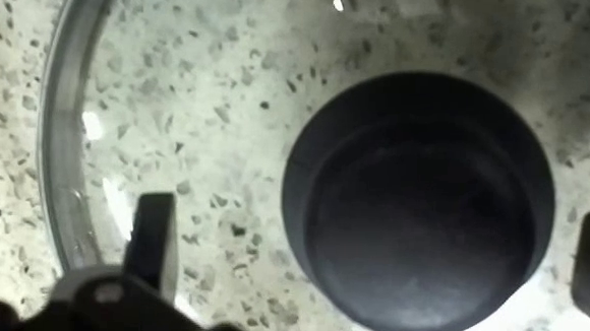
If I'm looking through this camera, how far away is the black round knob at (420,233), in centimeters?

14.4 cm

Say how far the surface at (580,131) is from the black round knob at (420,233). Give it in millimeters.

66 mm

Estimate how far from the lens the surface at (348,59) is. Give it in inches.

7.5 in

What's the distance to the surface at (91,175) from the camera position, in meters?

0.205 m

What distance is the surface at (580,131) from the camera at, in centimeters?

18.6 cm

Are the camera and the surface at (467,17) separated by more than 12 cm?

Yes

